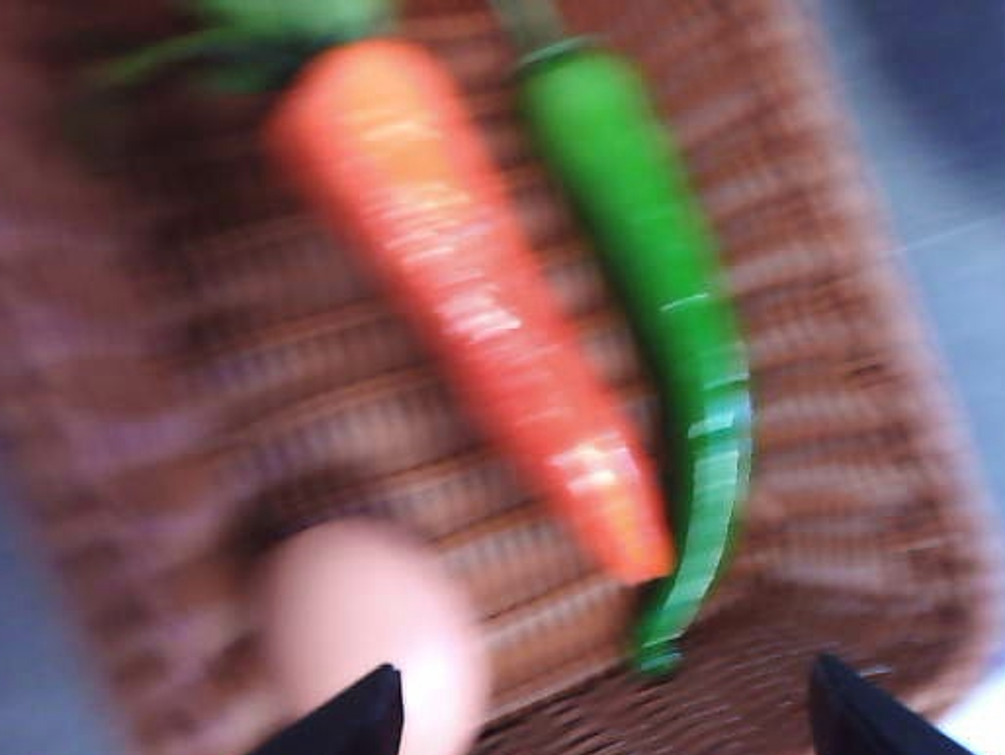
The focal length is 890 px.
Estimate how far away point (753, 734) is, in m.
0.211
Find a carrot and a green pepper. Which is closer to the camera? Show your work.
Carrot: at (370, 128), depth: about 18.9 cm
Green pepper: at (601, 137), depth: about 22.1 cm
Depths: 18.9 < 22.1
Answer: carrot
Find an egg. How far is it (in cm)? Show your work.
Pixel: (352, 597)
Edge pixels: (282, 698), (471, 604)
Span in the image = sqrt((471 - 282)^2 + (698 - 604)^2) = 211 px
Actual span: about 4.4 cm
Depth = focal length * actual span / span in the image = 890 * 4.4 / 211 = 18.6 cm
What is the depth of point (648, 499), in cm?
23.9
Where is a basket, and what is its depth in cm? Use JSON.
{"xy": [200, 386], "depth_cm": 21.1}
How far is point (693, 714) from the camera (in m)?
0.224
